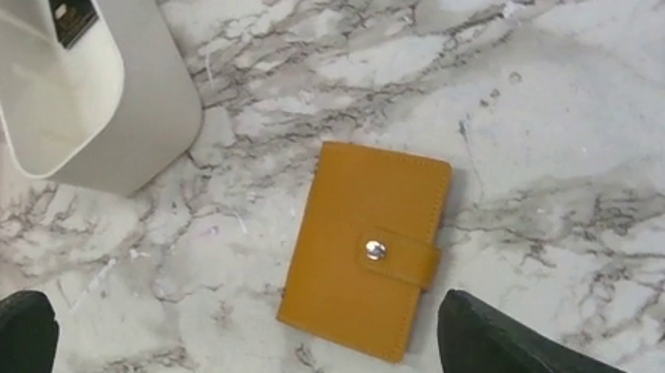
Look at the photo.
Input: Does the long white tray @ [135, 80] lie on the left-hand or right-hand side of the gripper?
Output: left
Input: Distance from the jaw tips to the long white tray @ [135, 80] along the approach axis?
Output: Around 8.7 inches to go.
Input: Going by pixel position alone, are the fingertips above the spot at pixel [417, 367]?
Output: Yes.
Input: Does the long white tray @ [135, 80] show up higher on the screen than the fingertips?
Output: Yes.
